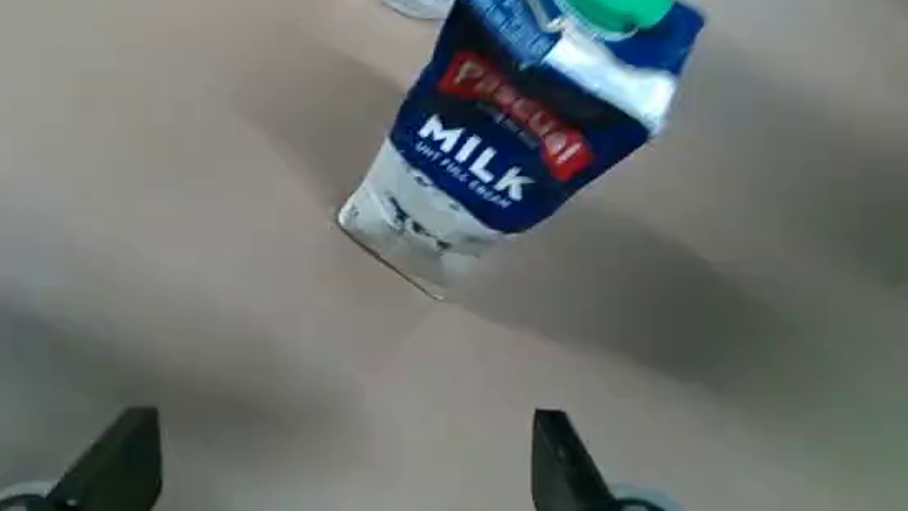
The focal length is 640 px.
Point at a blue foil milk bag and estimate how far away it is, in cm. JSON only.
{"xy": [551, 78], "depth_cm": 18.1}
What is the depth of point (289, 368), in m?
0.324
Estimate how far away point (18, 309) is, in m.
0.302
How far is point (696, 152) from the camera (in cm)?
44.2
